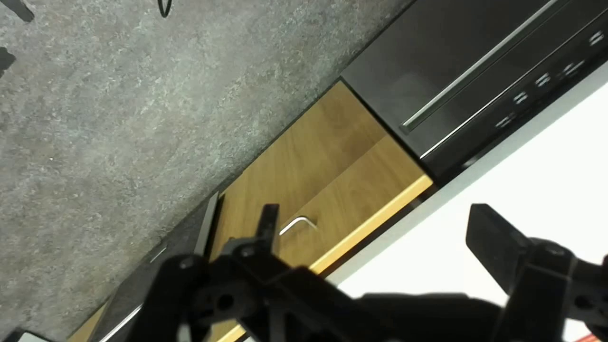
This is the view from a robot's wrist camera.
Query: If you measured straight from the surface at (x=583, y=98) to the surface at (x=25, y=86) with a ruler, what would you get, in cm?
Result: 142.8 centimetres
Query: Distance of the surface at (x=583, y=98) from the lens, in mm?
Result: 373 millimetres
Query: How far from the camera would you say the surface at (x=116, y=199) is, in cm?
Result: 132.6 centimetres
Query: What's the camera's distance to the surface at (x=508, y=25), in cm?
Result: 51.3 centimetres
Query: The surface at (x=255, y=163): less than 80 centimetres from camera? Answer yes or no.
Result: No
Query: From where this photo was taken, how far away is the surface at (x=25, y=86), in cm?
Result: 112.5 centimetres
